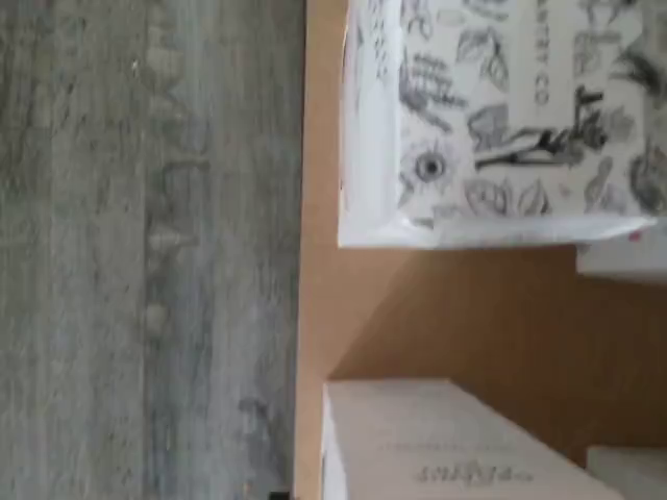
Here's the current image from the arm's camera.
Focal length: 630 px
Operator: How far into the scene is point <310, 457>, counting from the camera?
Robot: 32.1 centimetres
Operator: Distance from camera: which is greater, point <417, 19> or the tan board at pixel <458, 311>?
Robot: The tan board at pixel <458, 311>
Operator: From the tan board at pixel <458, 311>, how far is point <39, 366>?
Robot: 24.8 centimetres
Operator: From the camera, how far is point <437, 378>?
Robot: 32.5 centimetres
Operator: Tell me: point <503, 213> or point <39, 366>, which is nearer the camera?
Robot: Point <503, 213>
